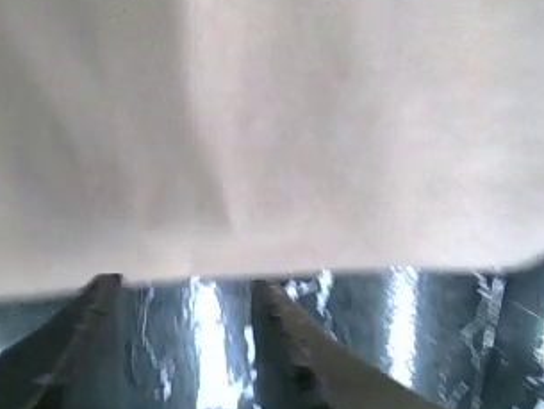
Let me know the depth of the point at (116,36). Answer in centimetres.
Approx. 13.4 centimetres
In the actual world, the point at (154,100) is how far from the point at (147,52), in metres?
Approx. 0.011 metres
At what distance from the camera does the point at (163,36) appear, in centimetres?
Approx. 13.5 centimetres
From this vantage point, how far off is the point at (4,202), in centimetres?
Approx. 14.8 centimetres
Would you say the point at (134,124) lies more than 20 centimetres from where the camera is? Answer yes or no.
No
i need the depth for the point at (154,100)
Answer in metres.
Approx. 0.143 metres
